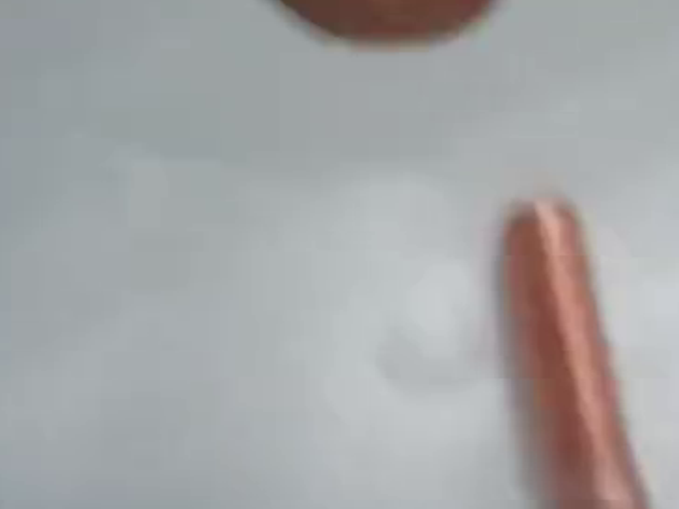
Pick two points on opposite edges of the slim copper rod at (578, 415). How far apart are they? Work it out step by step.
True size ≈ 2.4 cm
Edge pixels: (523, 430), (620, 405)
Apparent size = √((620 - 523)² + (430 - 405)²) = 100 px
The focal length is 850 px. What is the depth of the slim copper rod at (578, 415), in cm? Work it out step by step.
Distance from the camera = focal length × true size / apparent size = 850 × 2.4 / 100 = 20.4 cm
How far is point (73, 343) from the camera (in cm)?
21.7
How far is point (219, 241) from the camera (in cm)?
20.7
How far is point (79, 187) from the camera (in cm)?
20.9
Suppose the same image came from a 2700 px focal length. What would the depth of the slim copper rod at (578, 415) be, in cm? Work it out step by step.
Distance from the camera = focal length × true size / apparent size = 2700 × 2.4 / 100 = 64.8 cm
